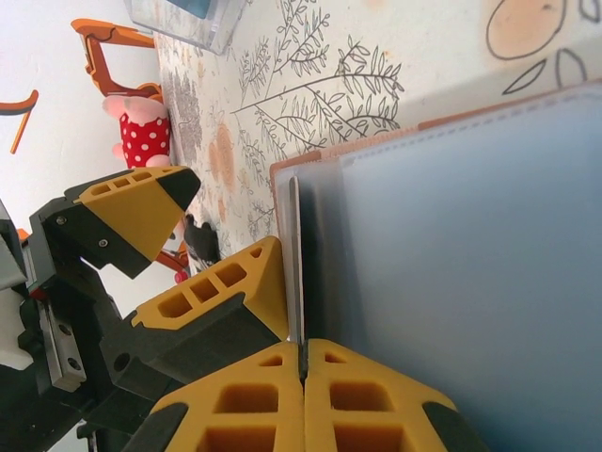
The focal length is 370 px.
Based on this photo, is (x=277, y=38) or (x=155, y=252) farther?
(x=155, y=252)

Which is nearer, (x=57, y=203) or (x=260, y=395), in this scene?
(x=260, y=395)

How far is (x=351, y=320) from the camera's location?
11.0 cm

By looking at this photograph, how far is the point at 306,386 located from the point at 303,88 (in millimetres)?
98

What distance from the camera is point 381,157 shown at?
0.294 feet

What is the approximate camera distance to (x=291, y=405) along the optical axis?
63 millimetres

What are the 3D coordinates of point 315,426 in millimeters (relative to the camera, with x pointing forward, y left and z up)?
(57, -2, -31)

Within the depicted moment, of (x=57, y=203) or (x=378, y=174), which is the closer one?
(x=378, y=174)

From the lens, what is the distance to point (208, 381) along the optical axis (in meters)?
0.07

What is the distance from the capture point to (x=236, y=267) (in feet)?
0.48

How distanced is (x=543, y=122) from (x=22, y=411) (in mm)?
191

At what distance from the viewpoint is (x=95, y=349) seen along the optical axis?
15.3 cm

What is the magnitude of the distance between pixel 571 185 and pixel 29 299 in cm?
18.8

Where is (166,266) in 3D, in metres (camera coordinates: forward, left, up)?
(0.694, 0.255, -0.077)

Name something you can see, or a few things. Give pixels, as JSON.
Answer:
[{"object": "credit card", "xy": [294, 245]}]

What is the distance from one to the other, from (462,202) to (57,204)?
205 millimetres

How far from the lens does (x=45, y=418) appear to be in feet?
0.49

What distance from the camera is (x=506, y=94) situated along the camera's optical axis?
2.42 inches
